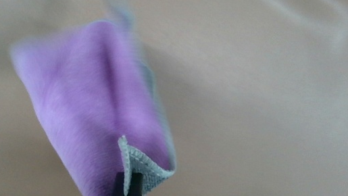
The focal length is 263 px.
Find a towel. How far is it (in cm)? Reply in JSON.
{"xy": [96, 103], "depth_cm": 19.7}
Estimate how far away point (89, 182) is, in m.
0.17
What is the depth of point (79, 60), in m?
0.23
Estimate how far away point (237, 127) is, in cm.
52.3
